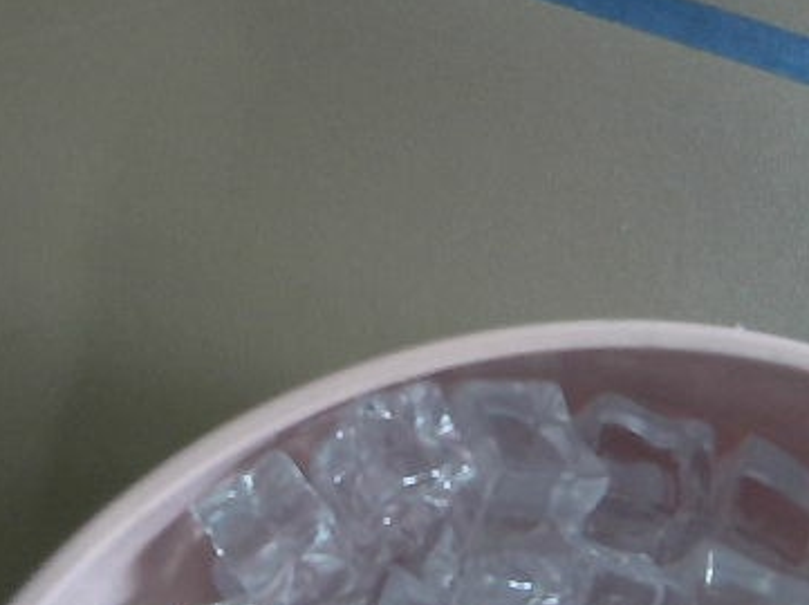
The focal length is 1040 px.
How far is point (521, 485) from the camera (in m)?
0.181
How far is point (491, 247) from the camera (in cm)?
22.9
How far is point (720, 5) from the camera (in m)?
0.231
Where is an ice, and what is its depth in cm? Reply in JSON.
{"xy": [780, 514], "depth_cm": 18.6}
